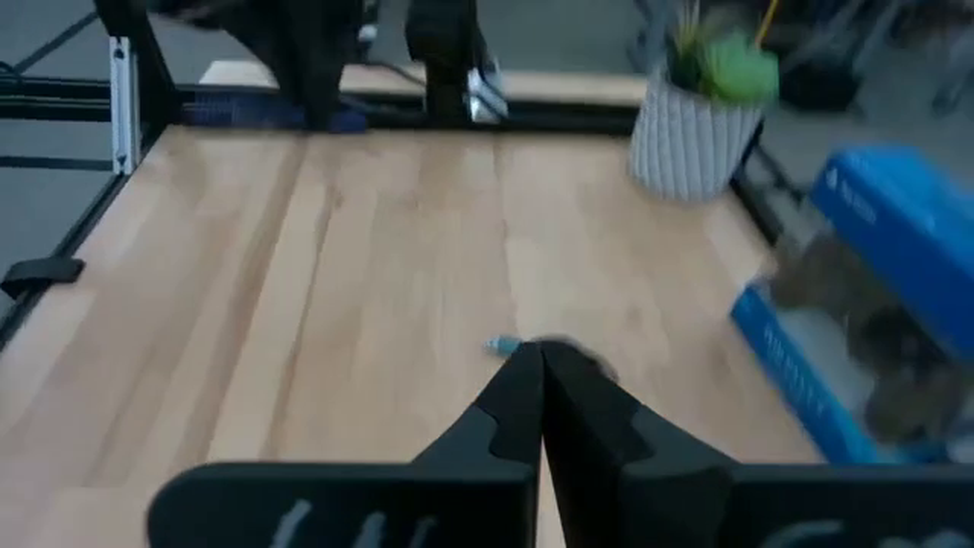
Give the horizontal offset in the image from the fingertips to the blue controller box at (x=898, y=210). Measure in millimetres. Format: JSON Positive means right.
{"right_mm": 247}
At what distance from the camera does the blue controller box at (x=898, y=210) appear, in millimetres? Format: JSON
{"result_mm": 305}
